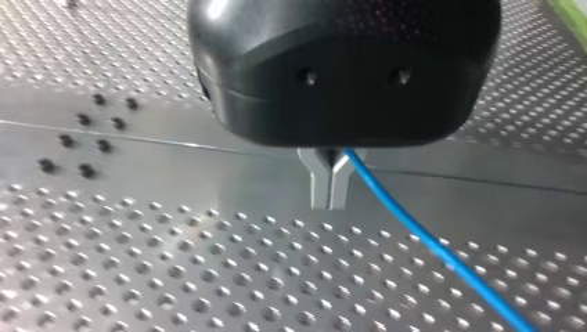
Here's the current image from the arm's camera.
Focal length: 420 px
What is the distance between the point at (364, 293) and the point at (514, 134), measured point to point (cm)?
About 23.7 centimetres, straight-line.

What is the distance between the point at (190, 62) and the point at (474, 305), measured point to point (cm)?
About 35.0 centimetres, straight-line.

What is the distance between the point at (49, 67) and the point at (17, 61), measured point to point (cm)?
About 3.4 centimetres, straight-line.

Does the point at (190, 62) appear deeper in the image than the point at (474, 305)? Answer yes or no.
yes

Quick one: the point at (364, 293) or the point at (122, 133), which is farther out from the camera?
The point at (122, 133) is deeper.

